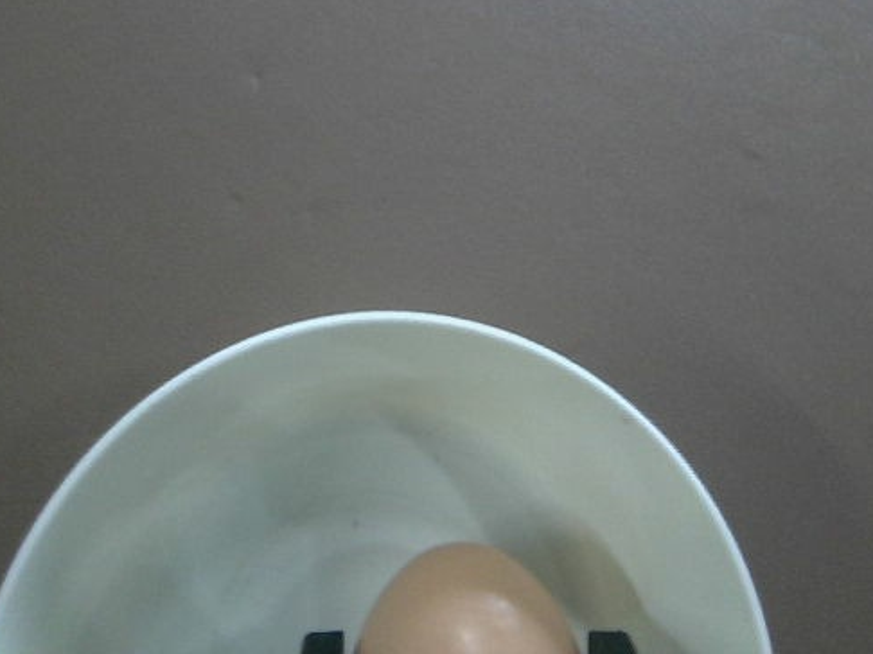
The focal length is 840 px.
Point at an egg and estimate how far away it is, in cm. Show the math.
Pixel: (462, 599)
Endpoints: (379, 598), (552, 598)
Span in the image = 552 - 379 = 173 px
True span ≈ 3.3 cm
Distance = focal length × true span / span in the image = 840 × 3.3 / 173 = 16.0 cm
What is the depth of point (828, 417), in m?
0.196
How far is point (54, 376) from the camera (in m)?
0.174
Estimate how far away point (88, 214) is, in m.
0.183
